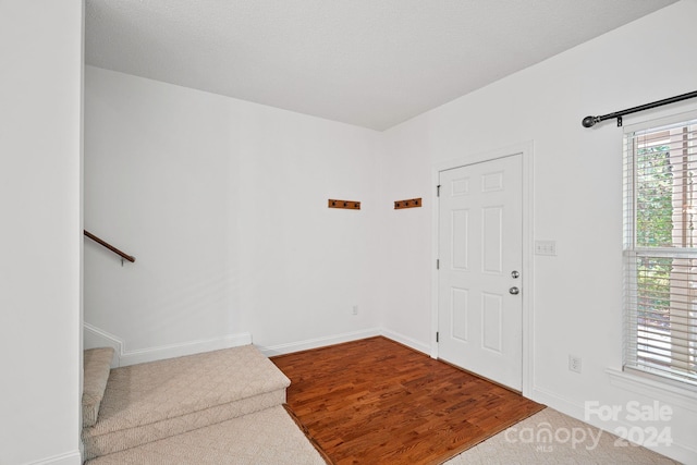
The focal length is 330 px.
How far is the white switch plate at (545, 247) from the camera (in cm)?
257.2
